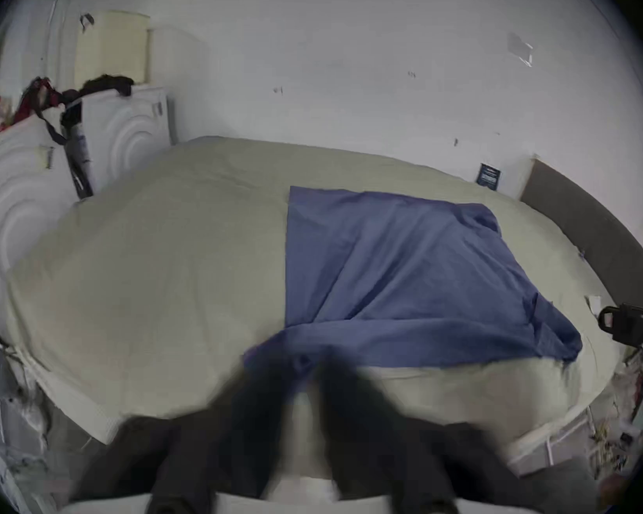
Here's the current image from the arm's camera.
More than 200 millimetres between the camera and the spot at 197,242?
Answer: yes
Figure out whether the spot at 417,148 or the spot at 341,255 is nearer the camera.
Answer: Looking at the spot at 341,255 and the spot at 417,148, the camera sits closer to the spot at 341,255.
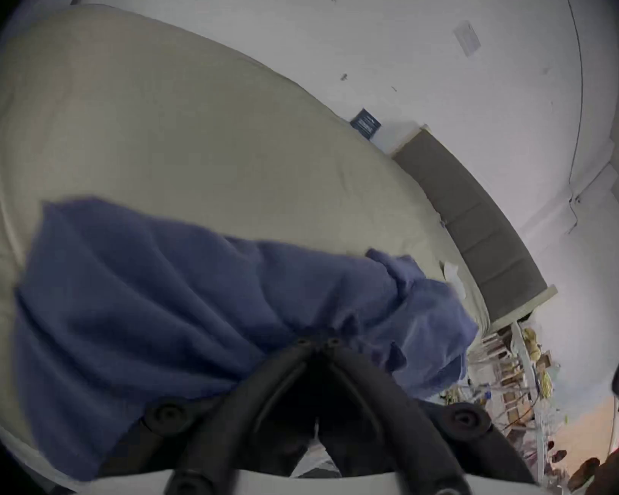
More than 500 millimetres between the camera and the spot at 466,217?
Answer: yes
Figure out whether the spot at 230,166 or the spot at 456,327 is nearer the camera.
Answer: Looking at the spot at 456,327 and the spot at 230,166, the camera sits closer to the spot at 456,327.
